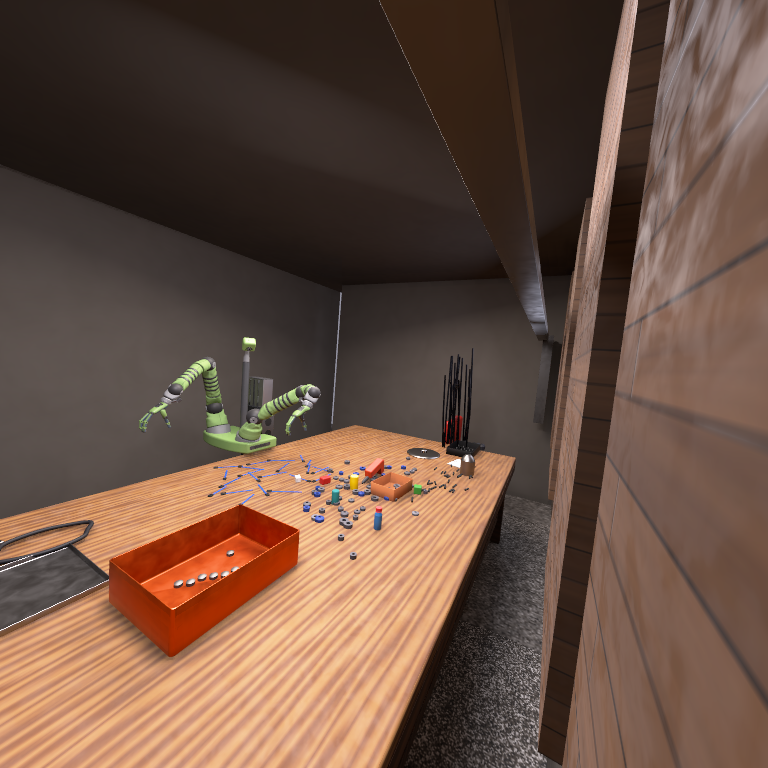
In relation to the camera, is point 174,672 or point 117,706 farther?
point 174,672

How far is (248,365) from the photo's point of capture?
2441 millimetres

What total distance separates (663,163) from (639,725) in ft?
0.937

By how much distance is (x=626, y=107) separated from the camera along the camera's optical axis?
43.1cm

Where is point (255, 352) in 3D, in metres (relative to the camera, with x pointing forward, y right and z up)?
(4.075, -1.660, 0.407)

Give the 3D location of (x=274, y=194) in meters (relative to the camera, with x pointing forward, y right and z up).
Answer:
(2.186, -0.759, 1.313)

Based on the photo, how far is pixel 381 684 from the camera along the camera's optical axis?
75.2 centimetres

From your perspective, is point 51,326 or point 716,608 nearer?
point 716,608

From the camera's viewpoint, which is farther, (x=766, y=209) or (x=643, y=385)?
(x=643, y=385)

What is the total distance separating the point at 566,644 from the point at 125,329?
360.7cm

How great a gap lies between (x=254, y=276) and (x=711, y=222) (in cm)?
439.0

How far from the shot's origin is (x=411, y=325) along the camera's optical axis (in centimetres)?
434.2

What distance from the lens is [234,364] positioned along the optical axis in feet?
12.554

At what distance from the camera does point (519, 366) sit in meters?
3.711

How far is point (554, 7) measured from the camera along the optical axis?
0.929 m

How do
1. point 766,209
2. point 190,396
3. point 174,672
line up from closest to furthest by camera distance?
point 766,209 → point 174,672 → point 190,396

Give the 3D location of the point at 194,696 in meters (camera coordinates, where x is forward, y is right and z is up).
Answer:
(0.693, -0.417, -0.687)

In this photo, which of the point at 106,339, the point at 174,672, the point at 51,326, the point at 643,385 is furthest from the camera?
the point at 106,339

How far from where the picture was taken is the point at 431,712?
1.371 metres

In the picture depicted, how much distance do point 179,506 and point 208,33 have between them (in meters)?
1.869

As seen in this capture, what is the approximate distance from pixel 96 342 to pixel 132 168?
1467mm

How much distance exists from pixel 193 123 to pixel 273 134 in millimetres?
383

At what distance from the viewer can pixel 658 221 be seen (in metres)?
0.187
